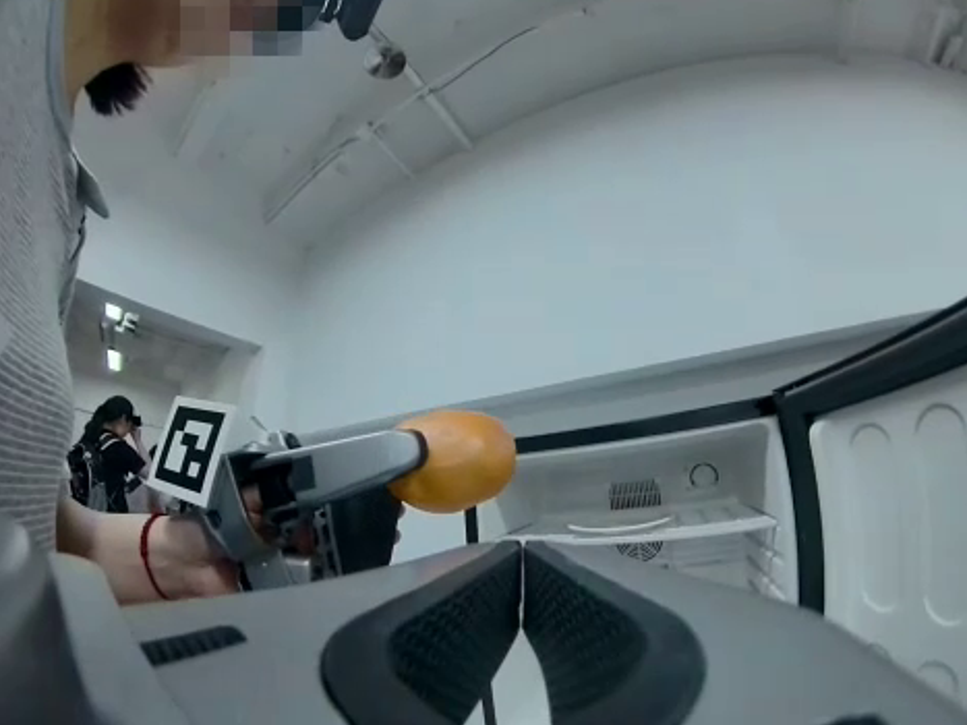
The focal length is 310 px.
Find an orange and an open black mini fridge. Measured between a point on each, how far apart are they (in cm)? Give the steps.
Orange: at (454, 460), depth ≈ 18.1 cm
Open black mini fridge: at (667, 494), depth ≈ 48.8 cm
Gap across the image ≈ 32.6 cm
Depth gap = 48.8 - 18.1 = 30.7 cm
Total distance = sqrt(gap across the image^2 + depth gap^2) = sqrt(32.6^2 + 30.7^2) = 44.8 cm
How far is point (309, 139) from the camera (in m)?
1.585
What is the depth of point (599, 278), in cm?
110.5
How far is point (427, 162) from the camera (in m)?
1.751
